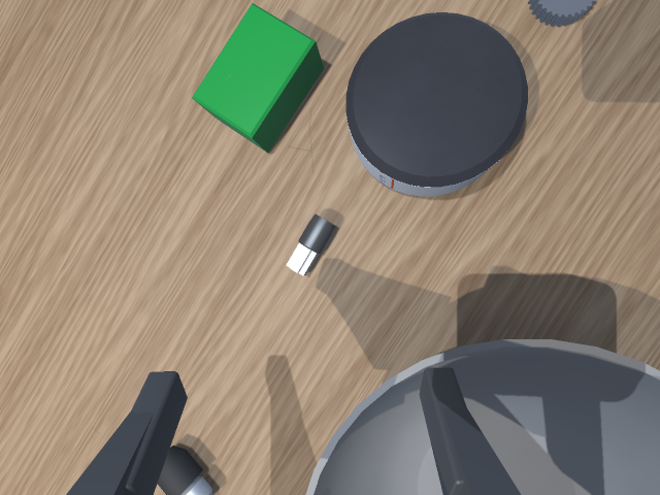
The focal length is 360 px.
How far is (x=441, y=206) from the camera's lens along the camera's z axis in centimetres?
20.1

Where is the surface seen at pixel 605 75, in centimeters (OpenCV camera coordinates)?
(14.6, -9.1, 19.1)

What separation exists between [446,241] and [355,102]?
0.09 metres

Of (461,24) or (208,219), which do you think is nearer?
(461,24)

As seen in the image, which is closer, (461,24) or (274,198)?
(461,24)

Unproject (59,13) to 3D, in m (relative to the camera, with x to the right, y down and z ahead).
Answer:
(-0.181, -0.156, 0.241)

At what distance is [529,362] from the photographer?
161 millimetres

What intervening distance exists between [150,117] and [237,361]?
16.3 cm

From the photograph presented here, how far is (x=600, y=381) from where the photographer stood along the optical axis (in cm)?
15.4

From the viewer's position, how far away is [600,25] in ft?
0.63

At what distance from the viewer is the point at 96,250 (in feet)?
0.76

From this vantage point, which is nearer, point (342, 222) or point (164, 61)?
point (342, 222)

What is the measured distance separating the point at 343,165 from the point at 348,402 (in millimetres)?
136

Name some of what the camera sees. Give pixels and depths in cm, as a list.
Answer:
- plug (310, 244): 19.7 cm
- can (435, 103): 16.9 cm
- block (260, 77): 18.7 cm

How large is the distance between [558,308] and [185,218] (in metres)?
0.22

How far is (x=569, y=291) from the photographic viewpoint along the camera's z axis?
0.19 metres

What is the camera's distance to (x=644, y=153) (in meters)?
0.19

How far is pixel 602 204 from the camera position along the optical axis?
18.9cm
